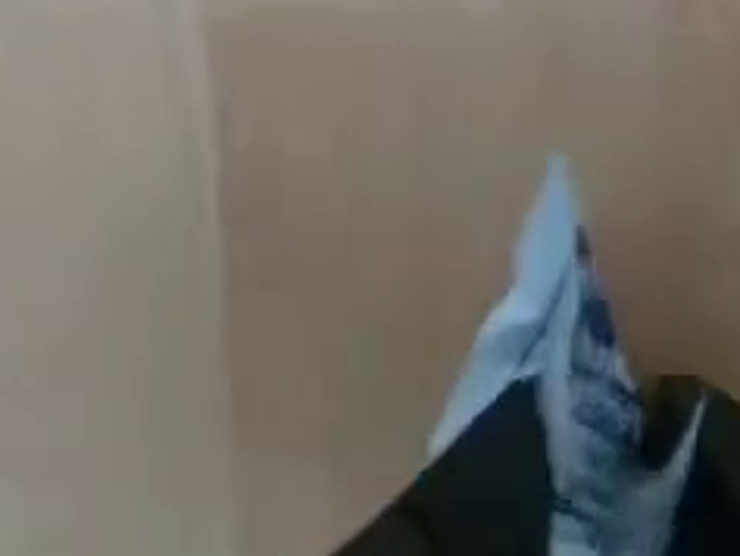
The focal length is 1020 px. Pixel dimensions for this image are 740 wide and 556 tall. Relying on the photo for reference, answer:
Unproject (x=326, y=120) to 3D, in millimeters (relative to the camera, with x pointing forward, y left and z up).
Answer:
(104, 4, 16)

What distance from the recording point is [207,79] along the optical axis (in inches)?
4.16

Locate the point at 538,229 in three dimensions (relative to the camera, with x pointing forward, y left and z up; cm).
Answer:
(10.2, -1.7, 0.5)

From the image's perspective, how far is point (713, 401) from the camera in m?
0.093

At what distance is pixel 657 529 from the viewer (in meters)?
0.098

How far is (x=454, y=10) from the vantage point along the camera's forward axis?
0.100 metres

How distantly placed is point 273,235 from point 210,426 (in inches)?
0.87

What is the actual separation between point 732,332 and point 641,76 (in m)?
0.028

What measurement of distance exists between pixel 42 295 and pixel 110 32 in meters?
0.029

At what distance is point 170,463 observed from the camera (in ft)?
0.376

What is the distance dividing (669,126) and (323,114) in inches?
1.39

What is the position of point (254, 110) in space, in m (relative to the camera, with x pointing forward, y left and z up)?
(0.105, 0.011, 0.017)

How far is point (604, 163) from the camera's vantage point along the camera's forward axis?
101 millimetres

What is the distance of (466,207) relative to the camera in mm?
104

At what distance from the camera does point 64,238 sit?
0.366ft

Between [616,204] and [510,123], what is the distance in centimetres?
1.4

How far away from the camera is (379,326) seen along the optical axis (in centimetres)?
10.8
